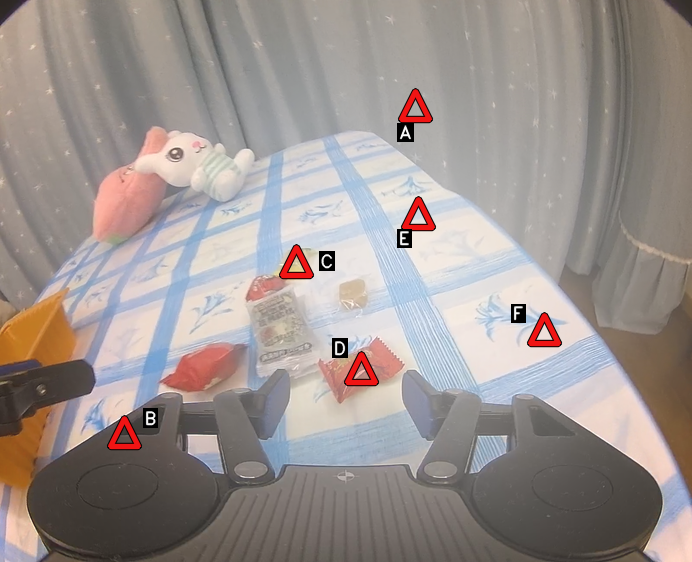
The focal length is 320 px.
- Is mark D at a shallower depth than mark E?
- yes
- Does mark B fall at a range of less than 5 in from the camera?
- yes
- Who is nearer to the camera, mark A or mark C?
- mark C
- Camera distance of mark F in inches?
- 7.5 in
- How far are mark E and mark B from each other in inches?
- 12.8 in
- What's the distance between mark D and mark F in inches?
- 5.0 in
